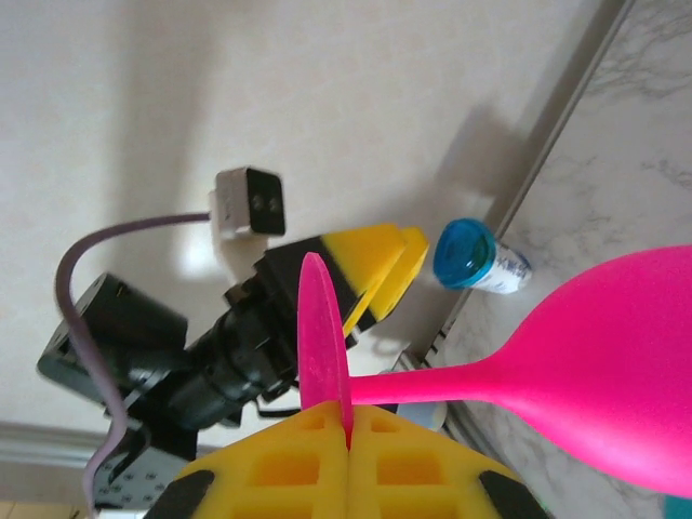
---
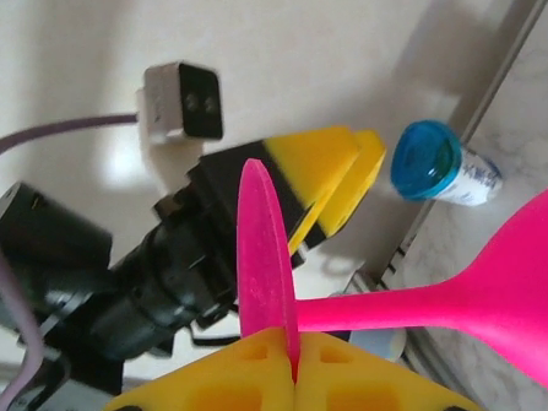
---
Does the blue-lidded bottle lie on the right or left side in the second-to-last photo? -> right
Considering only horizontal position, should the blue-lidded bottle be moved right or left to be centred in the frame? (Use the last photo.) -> left
